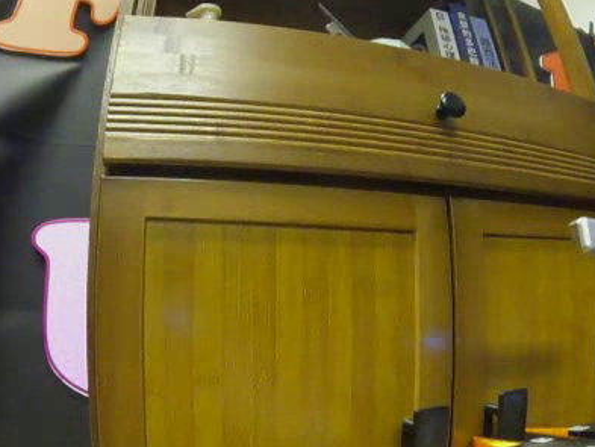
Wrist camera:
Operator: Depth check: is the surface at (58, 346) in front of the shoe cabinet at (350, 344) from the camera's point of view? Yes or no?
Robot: No
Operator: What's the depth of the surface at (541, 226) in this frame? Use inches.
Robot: Around 16.3 inches
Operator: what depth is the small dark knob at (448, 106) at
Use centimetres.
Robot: Around 37.5 centimetres
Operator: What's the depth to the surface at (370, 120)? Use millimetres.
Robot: Around 373 millimetres
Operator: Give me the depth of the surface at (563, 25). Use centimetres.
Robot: Around 53.7 centimetres
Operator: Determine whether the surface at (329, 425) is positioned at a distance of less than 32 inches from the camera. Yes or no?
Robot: Yes
